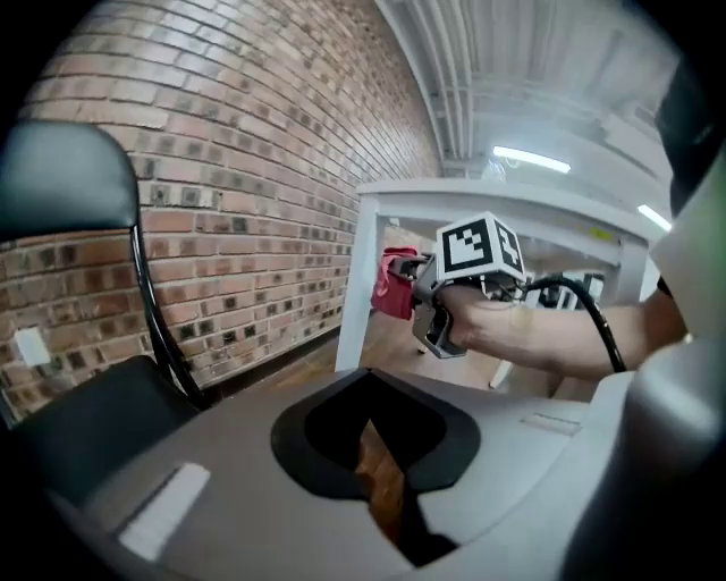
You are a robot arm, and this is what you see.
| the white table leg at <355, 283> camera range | 0.413 metres |
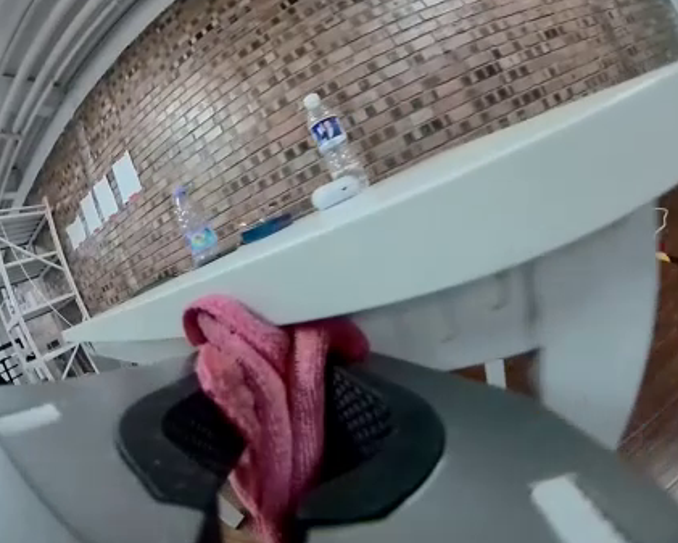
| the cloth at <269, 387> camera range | 0.091 metres |
